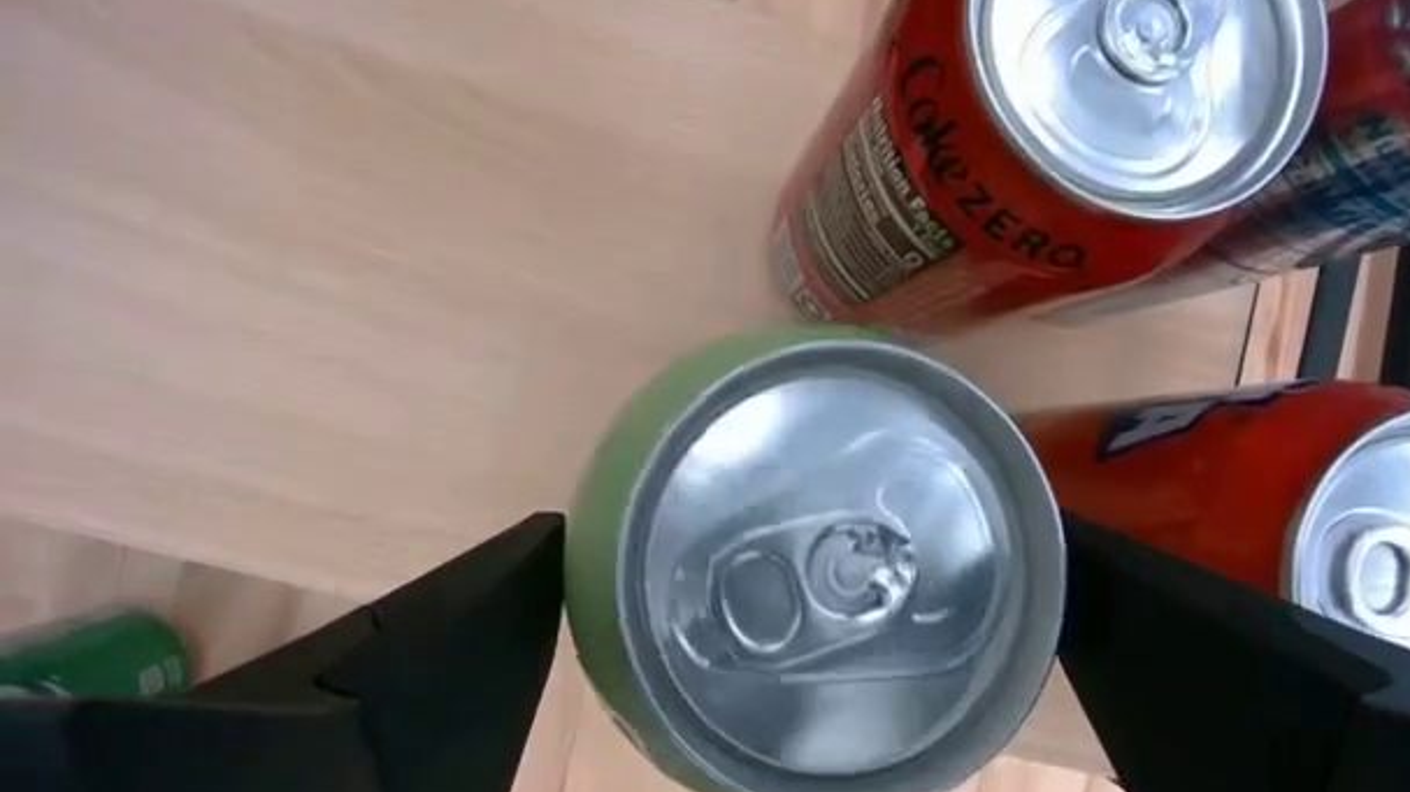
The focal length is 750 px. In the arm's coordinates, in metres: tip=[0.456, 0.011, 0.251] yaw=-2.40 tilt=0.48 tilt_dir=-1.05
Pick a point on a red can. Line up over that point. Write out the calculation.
Red can: at (1369, 544)
Going straight down, the gripper lands at: (811, 534)
Offset right in the image ≈ 0.086 m
Offset up in the image ≈ -0.001 m
Image right, in the arm's axes = (cos(yaw), sin(yaw)) = (cos(-2.40), sin(-2.40)) = (-0.737, -0.675)
Image up, in the arm's axes = (-sin(yaw), cos(yaw)) = (0.675, -0.737)
Move = offset right × image right + offset up × image up = 0.086 × (-0.737, -0.675) + (-0.001) × (0.675, -0.737) = (-0.064, -0.057) m
Goal = tip + move = (0.456, 0.011) + (-0.064, -0.057) = (0.392, -0.046) m
Distance to move = √((-0.064)² + (-0.057)²) = 0.086 m
Lined up before moving (within 0.02 m)? 0.086 ≥ 0.02, so no
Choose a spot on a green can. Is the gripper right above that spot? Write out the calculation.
Green can: at (811, 570)
Going straight down, the gripper lands at: (811, 534)
Offset right in the image ≈ -0.005 m
Offset up in the image ≈ -0.002 m
Image right, in the arm's axes = (cos(yaw), sin(yaw)) = (cos(-2.40), sin(-2.40)) = (-0.737, -0.675)
Image up, in the arm's axes = (-sin(yaw), cos(yaw)) = (0.675, -0.737)
Move = offset right × image right + offset up × image up = -0.005 × (-0.737, -0.675) + (-0.002) × (0.675, -0.737) = (0.002, 0.005) m
Goal = tip + move = (0.456, 0.011) + (0.002, 0.005) = (0.458, 0.016) m
Distance to move = √(0.002² + 0.005²) = 0.005 m
Lined up (within 0.02 m)? 0.005 < 0.02, so yes
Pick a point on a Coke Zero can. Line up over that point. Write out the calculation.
Coke Zero can: at (1046, 126)
Going straight down, the gripper lands at: (811, 534)
Offset right in the image ≈ 0.034 m
Offset up in the image ≈ 0.061 m
Image right, in the arm's axes = (cos(yaw), sin(yaw)) = (cos(-2.40), sin(-2.40)) = (-0.737, -0.675)
Image up, in the arm's axes = (-sin(yaw), cos(yaw)) = (0.675, -0.737)
Move = offset right × image right + offset up × image up = 0.034 × (-0.737, -0.675) + 0.061 × (0.675, -0.737) = (0.016, -0.068) m
Goal = tip + move = (0.456, 0.011) + (0.016, -0.068) = (0.472, -0.057) m
Distance to move = √(0.016² + (-0.068)²) = 0.070 m
Lined up before moving (within 0.02 m)? 0.070 ≥ 0.02, so no
